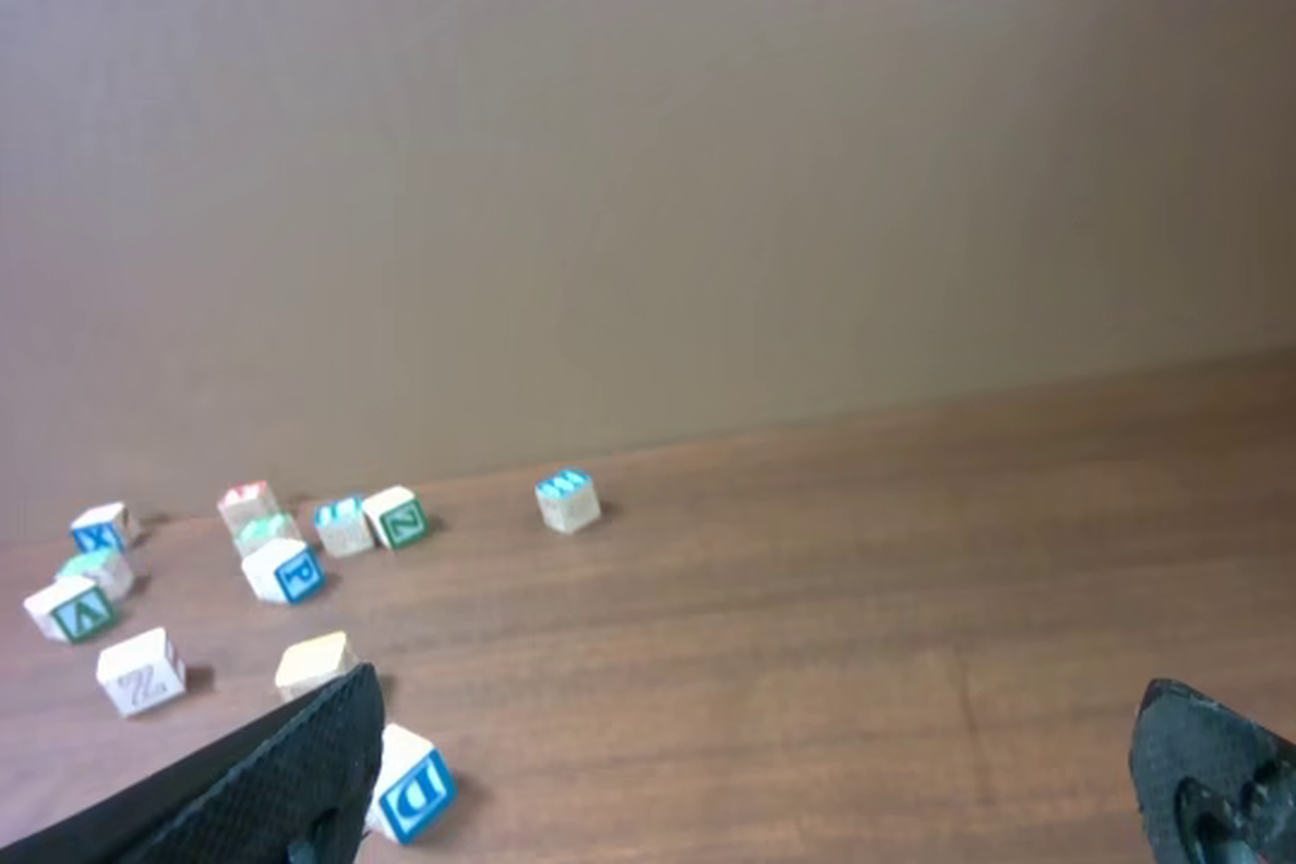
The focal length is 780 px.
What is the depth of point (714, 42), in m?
0.52
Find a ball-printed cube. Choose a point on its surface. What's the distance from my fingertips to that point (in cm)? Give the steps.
Where the fingertips would meet: at (756, 715), depth ≈ 9.5 cm
Ball-printed cube: at (138, 670), depth ≈ 42.0 cm
Forward = object depth − fingertip depth = 42.0 − 9.5 = 32.5 cm
Right of the fingertips ≈ -33.8 cm
Down from the fingertips ≈ 9.7 cm
Distance = √(forward² + right² + down²) = √(32.5² + (-33.8)² + 9.7²) = 47.9 cm
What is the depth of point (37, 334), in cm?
59.3
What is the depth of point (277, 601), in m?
0.50
